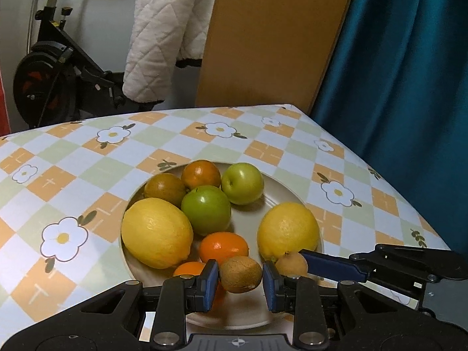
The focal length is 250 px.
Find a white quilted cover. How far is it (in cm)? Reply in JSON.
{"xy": [172, 14], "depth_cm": 52.1}
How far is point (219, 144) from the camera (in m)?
0.37
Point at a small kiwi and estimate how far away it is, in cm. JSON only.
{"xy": [240, 273], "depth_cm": 14.4}
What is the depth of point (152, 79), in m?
0.65
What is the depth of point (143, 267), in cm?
19.4
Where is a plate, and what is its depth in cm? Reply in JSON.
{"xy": [238, 311], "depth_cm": 18.5}
